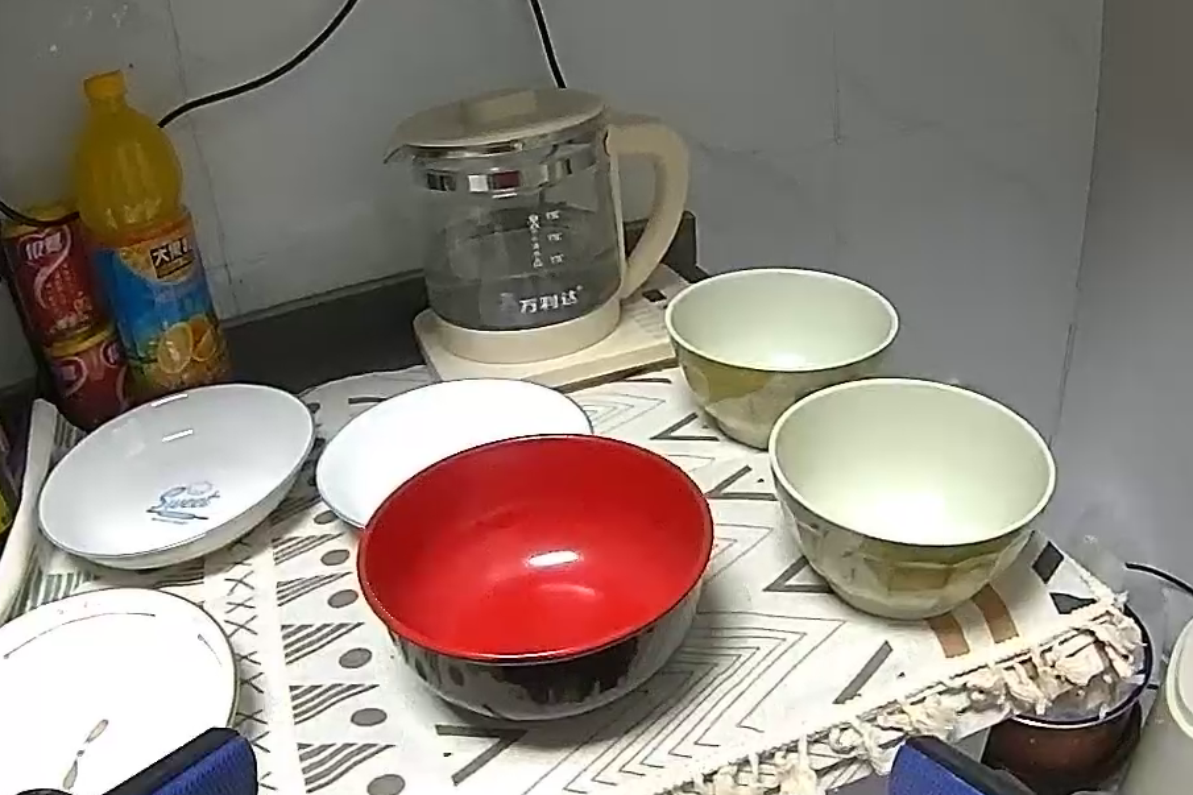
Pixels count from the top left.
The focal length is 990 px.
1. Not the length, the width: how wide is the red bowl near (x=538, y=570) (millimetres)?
157 mm
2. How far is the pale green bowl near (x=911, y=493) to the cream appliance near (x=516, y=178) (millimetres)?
316 mm
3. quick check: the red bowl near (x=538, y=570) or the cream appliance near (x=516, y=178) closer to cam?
the red bowl
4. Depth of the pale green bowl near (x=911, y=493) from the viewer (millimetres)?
540 mm
